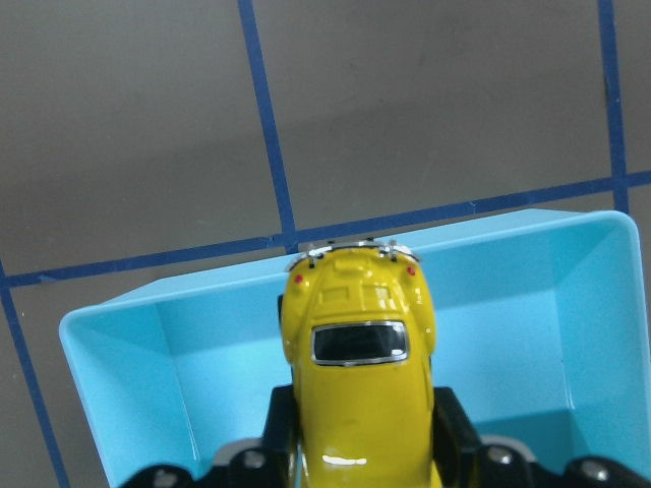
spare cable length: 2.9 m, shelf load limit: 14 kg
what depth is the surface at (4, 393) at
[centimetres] 40.1
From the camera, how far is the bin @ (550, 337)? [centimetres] 35.2
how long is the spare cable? The spare cable is 2.9 m long.
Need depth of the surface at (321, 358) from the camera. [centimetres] 13.3
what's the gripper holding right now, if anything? A yellow toy car.
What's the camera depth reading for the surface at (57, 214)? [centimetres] 36.7
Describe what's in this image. A wrist camera view of a gripper holding a yellow toy car above a light blue bin, on a grey surface marked with a grid of blue lines.
